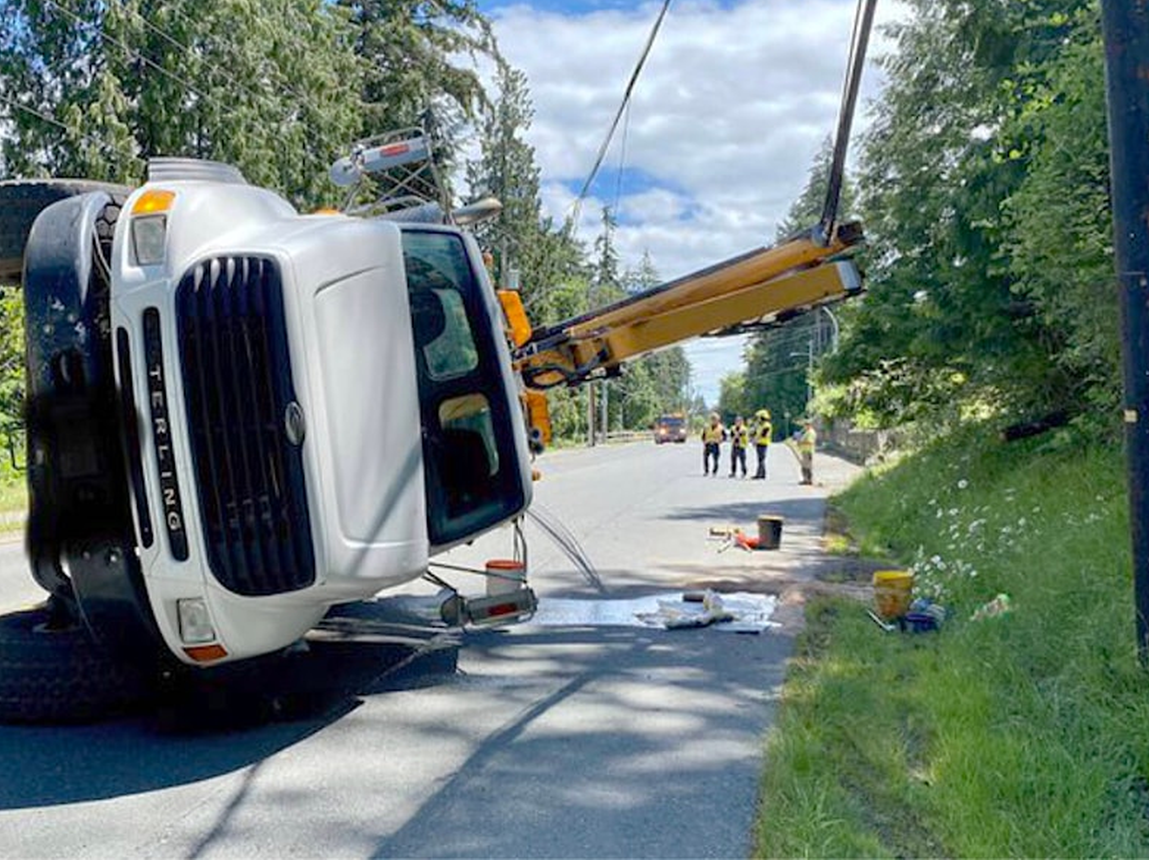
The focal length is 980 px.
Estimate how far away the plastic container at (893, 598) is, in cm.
686.3
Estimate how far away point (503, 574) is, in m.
6.289
